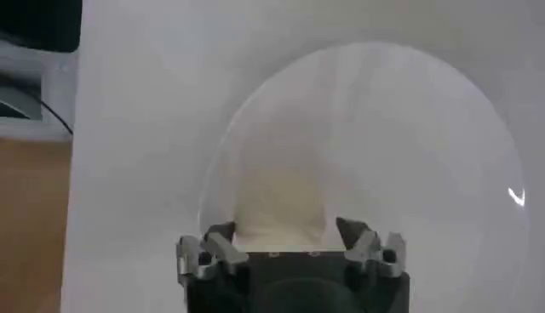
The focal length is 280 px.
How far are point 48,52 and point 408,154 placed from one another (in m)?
0.855

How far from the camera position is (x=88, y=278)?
221 mm

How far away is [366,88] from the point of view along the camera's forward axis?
0.816 ft

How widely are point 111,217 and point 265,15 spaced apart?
216mm

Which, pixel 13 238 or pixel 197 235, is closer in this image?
pixel 197 235

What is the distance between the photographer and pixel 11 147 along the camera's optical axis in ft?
2.528

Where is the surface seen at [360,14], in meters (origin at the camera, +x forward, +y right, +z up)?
(0.261, 0.082, 0.138)

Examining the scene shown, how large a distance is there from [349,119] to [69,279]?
26.9 cm

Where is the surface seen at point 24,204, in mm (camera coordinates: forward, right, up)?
(783, -715, -126)

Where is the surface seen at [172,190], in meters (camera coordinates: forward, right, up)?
(0.232, -0.086, -0.026)

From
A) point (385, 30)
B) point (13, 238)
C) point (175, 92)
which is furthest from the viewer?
point (13, 238)

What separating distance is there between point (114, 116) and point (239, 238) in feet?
0.474

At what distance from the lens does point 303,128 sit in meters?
0.243

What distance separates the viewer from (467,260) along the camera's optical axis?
0.276m

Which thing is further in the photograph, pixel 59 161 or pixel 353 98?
pixel 59 161

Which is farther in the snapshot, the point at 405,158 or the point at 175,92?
the point at 405,158

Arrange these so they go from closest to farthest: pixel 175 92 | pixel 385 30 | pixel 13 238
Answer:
pixel 175 92 → pixel 385 30 → pixel 13 238

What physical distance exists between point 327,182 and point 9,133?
0.906 metres

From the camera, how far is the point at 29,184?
78.5 cm

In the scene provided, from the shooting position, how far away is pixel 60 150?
2.612 ft

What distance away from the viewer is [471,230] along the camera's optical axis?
0.907 ft

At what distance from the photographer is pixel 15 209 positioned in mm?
778

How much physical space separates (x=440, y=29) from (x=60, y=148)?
3.106ft
